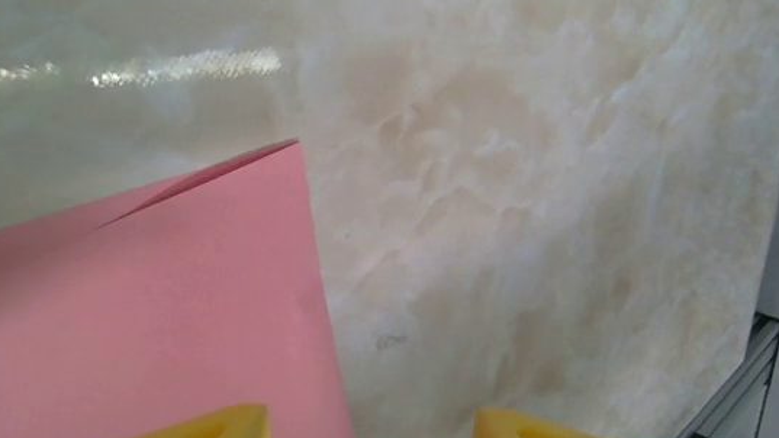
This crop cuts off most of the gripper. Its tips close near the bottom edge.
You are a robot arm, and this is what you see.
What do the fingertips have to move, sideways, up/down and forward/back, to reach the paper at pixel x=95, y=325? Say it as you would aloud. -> left: six centimetres, up: zero centimetres, forward: three centimetres
